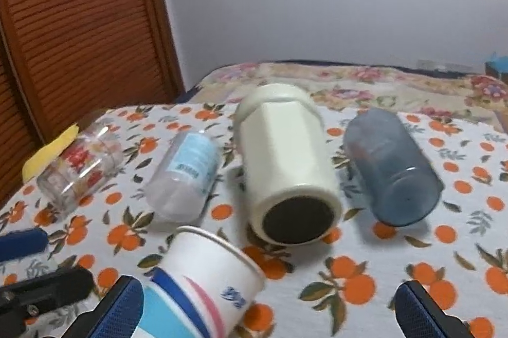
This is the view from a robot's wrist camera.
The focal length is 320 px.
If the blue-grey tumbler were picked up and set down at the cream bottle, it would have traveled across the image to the left.
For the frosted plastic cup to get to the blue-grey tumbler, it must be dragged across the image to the right.
